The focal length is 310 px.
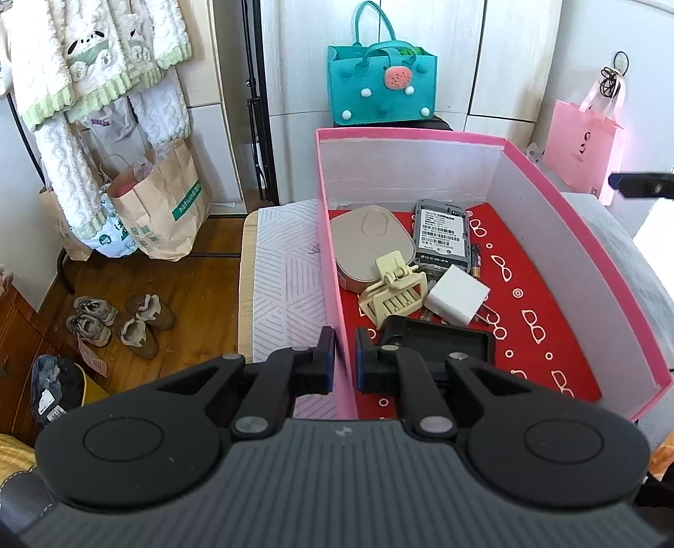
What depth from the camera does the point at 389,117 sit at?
2.689 ft

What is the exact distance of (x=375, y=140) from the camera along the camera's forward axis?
0.281 metres

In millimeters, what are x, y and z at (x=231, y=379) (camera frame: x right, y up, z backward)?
(-29, -32, -77)

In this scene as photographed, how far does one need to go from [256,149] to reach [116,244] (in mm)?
673

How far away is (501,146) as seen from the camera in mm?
291

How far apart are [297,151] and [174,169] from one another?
43.1cm

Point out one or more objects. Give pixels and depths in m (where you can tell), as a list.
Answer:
- white charger [456,302]: 0.236 m
- cream clip [394,290]: 0.234 m
- pink box [328,253]
- black tray [442,342]: 0.220 m

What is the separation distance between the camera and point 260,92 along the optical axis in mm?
863

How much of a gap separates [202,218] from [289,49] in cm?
65.3

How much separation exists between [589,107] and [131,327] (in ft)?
5.687

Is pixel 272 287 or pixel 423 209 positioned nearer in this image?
pixel 272 287

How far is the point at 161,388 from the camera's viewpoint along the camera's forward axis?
6.6 cm

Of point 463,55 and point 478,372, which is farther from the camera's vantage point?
point 463,55

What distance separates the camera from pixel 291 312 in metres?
0.258

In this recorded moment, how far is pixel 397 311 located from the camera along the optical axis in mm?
241

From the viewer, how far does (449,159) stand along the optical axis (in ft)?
0.993

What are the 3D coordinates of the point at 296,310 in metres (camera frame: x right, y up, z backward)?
(-0.037, -0.041, -0.260)

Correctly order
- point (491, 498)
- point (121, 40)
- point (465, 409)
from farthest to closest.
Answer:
point (121, 40)
point (465, 409)
point (491, 498)
